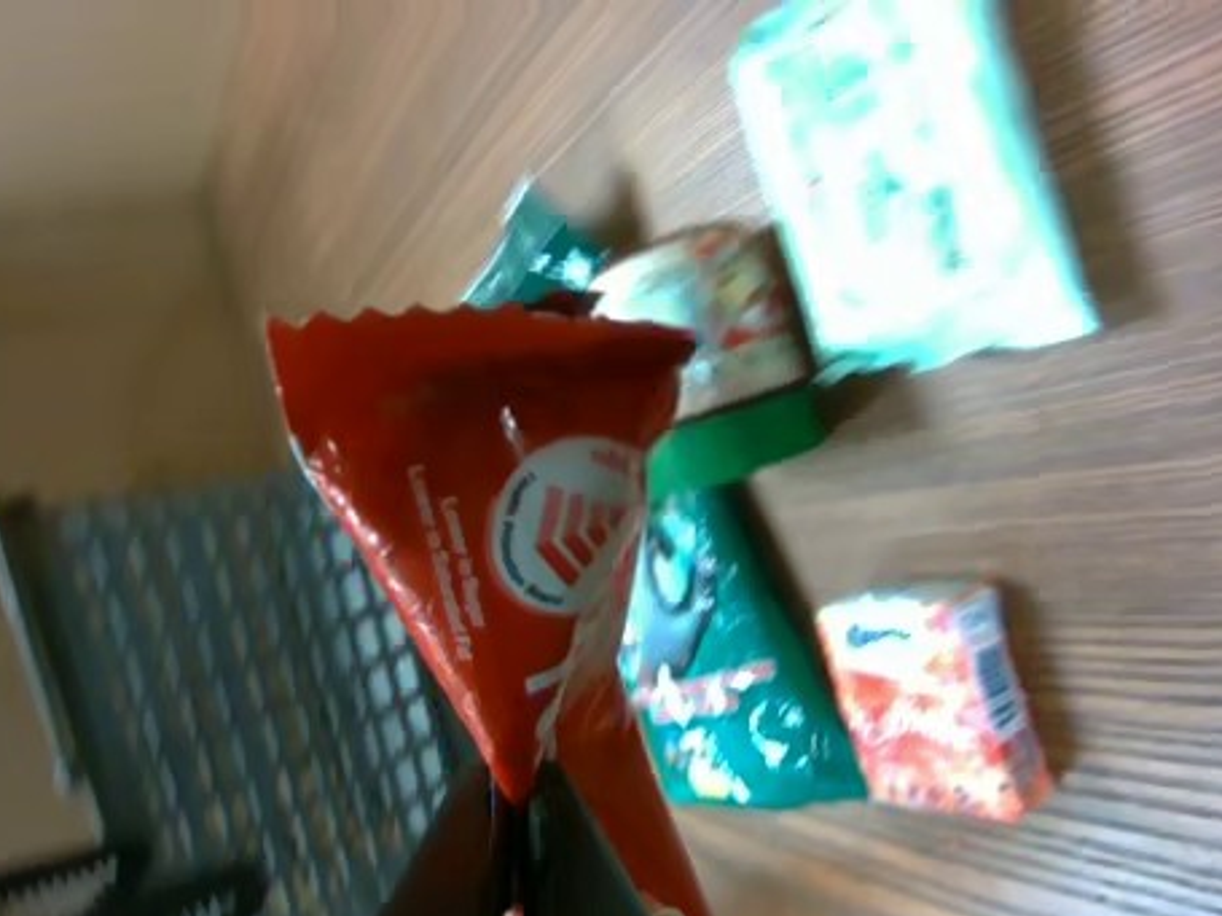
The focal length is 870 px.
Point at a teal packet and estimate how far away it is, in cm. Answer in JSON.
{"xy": [884, 106], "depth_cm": 23.7}
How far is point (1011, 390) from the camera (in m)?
0.257
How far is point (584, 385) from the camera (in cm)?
8.6
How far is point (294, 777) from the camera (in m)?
0.581
